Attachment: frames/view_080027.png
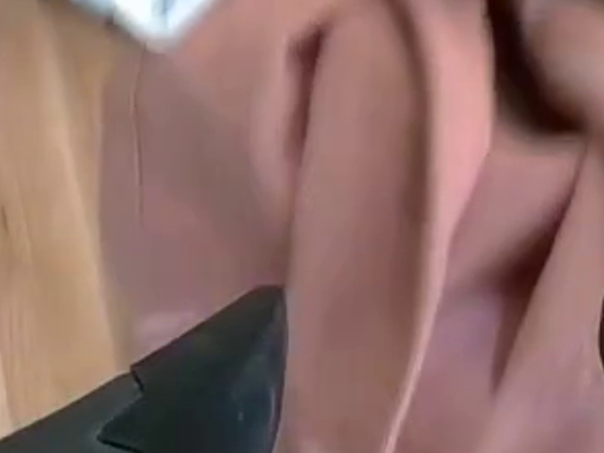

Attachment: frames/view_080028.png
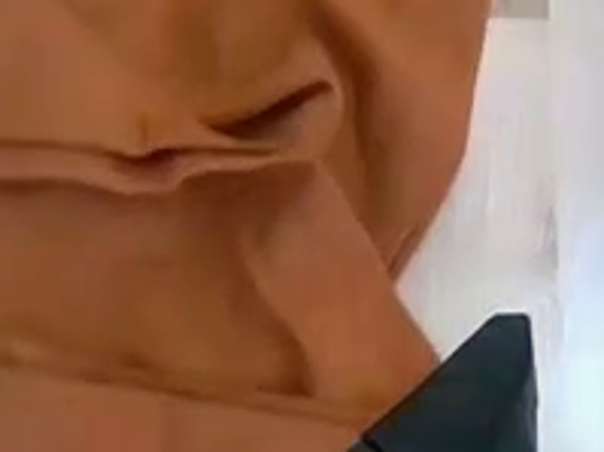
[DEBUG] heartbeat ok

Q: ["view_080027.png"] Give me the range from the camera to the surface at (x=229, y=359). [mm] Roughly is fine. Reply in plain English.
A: Estimated at 82 mm.
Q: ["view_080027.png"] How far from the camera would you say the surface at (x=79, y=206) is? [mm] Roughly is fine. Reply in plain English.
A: I'd say 324 mm.
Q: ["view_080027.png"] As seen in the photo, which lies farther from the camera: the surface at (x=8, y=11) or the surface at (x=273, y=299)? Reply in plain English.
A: The surface at (x=8, y=11) is the farther one.
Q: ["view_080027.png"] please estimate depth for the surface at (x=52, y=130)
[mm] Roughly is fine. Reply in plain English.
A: 343 mm from the camera.
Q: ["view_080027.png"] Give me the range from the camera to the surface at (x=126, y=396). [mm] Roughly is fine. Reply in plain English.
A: About 72 mm.
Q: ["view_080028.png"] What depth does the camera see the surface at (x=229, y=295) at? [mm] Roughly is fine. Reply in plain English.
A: 220 mm.
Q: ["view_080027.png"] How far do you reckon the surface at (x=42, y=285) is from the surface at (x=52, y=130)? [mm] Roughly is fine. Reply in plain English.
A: About 82 mm, straight-line.
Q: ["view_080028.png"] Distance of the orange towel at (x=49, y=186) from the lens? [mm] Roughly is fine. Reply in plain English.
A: Roughly 211 mm.
